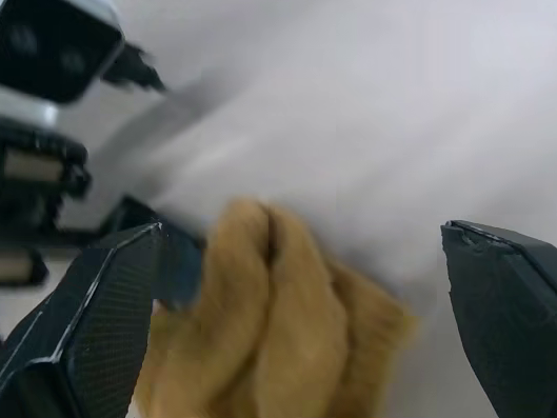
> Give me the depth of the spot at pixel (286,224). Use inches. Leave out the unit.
6.2
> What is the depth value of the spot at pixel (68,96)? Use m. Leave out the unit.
0.155
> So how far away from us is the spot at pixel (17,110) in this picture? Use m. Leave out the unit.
0.152
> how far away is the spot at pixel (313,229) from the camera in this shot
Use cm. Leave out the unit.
17.2
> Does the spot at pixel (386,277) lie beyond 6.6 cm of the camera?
Yes.
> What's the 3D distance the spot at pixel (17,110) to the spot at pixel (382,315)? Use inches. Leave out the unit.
6.1
